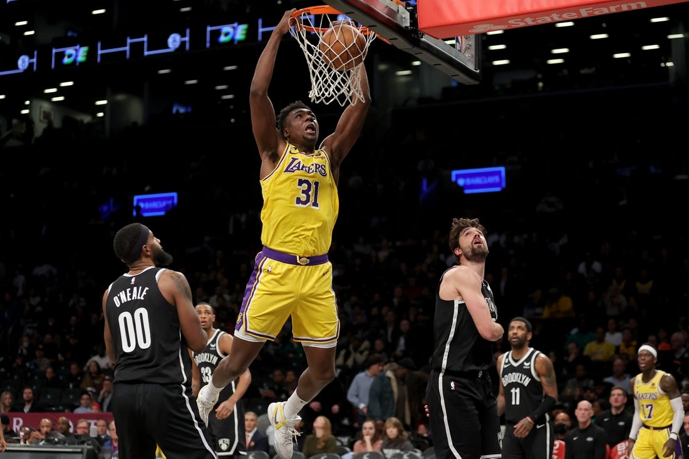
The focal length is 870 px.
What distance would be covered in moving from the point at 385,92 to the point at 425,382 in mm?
14416

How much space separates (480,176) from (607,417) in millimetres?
11008

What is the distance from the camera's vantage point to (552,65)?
24297 millimetres

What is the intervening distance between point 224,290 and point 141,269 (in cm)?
1329

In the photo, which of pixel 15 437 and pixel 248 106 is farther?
pixel 248 106

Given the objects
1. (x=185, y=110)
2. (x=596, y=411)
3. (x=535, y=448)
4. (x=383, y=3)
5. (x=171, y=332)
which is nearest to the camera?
(x=171, y=332)

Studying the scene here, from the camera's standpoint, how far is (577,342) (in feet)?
49.0

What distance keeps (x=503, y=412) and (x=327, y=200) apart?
224 inches

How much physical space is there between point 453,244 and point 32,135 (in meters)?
24.8

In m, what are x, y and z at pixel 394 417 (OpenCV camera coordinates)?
(0.69, 2.62, 12.06)

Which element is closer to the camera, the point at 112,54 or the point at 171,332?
the point at 171,332

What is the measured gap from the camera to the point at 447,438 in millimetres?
5516

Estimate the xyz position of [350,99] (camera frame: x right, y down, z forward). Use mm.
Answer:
(44, -970, 6469)

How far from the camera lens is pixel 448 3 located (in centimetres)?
648

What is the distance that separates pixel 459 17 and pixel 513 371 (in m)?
4.44

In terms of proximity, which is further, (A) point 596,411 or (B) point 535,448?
(A) point 596,411

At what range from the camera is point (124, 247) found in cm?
543

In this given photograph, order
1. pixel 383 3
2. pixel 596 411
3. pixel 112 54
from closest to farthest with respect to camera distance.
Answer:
pixel 383 3
pixel 596 411
pixel 112 54

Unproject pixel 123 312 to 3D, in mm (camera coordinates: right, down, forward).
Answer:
(-1344, 507, 5285)

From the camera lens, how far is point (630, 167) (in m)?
20.1

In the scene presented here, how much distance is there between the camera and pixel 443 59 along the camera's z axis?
6777 mm

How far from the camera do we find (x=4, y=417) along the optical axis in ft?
37.9

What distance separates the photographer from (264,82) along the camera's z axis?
19.1ft
